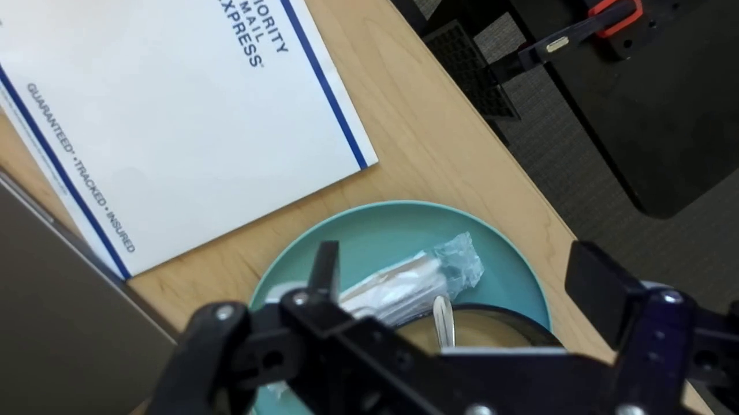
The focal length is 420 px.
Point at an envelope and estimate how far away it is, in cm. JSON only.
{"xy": [178, 133], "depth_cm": 32.1}
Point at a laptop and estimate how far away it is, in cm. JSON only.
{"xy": [64, 323], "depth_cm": 33.4}
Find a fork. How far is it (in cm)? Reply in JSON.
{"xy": [444, 323], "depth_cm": 29.8}
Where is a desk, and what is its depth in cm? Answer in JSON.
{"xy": [416, 133], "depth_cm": 34.2}
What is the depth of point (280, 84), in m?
0.32
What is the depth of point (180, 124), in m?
0.32
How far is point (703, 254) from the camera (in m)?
1.22
